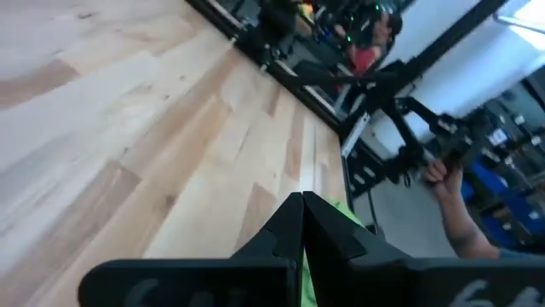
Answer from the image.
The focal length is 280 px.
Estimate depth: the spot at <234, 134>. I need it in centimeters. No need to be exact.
48 cm.
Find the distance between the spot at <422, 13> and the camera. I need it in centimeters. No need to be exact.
342 cm.
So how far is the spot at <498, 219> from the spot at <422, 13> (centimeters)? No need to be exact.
341 cm.
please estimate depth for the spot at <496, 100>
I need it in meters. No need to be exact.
3.77 m.
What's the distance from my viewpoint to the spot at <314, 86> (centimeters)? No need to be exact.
85 cm.
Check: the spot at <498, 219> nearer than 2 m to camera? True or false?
False.
